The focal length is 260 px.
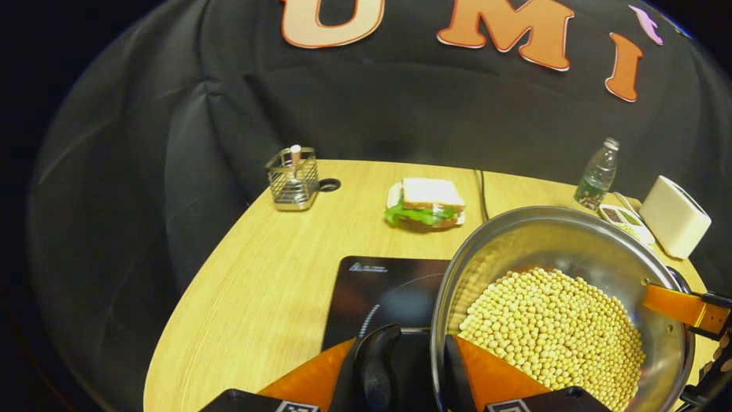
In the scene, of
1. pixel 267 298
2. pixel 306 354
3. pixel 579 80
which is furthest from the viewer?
pixel 579 80

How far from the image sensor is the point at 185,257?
2.059 feet

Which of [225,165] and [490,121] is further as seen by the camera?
[225,165]

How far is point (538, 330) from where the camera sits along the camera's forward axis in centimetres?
15.3

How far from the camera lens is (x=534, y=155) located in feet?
1.964

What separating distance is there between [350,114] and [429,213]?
41.4cm

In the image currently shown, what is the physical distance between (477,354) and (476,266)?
0.099 meters

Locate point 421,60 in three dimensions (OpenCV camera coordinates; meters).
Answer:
(0.121, -0.418, 0.520)

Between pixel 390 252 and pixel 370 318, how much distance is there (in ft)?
0.553

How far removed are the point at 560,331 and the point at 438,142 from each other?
0.618m

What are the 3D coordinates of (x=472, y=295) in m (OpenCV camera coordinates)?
(0.090, 0.086, 0.189)

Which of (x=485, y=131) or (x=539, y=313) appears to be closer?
(x=539, y=313)

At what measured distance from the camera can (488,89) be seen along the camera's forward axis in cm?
53.4

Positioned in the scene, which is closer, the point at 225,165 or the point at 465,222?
the point at 465,222

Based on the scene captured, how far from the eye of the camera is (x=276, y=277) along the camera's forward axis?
1.134ft

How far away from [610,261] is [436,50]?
24.03 inches

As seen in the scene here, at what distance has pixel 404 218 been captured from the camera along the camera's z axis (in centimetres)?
43.2

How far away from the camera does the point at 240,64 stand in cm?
56.8

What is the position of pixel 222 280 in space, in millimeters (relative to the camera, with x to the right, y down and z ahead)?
(-232, 125, 336)

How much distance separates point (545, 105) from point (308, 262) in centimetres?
70.3

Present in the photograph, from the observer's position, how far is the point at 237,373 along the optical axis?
20.4 cm

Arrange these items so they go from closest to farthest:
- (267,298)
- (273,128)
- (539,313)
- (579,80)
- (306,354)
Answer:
(539,313)
(306,354)
(267,298)
(579,80)
(273,128)

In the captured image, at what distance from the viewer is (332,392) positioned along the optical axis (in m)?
0.073
